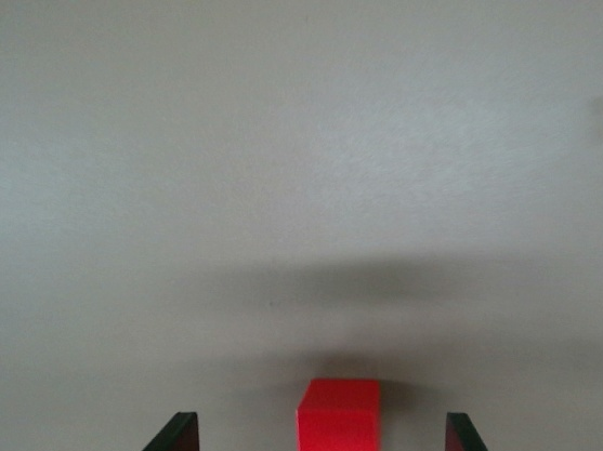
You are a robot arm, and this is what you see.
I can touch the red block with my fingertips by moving 0 cm to the right, 5 cm down and 8 cm forward.
